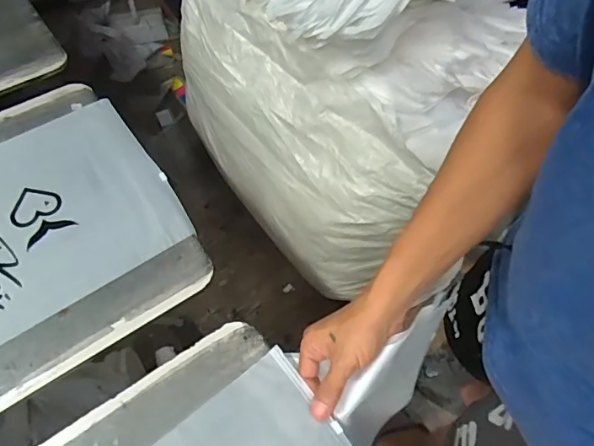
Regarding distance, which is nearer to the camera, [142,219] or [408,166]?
[142,219]

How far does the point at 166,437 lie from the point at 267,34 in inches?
31.40

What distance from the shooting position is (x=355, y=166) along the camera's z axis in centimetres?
96.4

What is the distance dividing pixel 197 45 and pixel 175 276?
0.819 m

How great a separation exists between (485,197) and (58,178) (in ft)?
1.704

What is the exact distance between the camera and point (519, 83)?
40.1cm

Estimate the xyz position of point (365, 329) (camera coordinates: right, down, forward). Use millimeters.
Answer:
(64, 101, 462)

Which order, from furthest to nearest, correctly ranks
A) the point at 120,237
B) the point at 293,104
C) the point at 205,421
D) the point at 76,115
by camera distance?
the point at 293,104, the point at 76,115, the point at 120,237, the point at 205,421

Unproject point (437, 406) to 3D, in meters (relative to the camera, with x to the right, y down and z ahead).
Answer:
(0.348, 0.458, 1.236)

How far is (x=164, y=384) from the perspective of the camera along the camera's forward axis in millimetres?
480

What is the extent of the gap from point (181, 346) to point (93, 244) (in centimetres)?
77.4

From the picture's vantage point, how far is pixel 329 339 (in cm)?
47.8

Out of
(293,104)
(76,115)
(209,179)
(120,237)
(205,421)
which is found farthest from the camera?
(209,179)

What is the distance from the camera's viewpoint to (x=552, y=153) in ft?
1.125

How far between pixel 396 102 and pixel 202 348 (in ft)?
2.283

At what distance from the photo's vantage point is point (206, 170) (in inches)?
65.58

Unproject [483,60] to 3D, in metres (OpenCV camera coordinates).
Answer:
(0.371, -0.329, 0.959)

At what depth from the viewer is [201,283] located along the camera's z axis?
1.761 ft

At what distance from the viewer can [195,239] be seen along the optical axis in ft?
1.864

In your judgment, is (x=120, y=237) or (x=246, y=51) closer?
(x=120, y=237)

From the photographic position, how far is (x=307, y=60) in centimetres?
94.3

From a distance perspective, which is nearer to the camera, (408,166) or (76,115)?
(76,115)

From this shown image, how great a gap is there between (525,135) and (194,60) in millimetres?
985
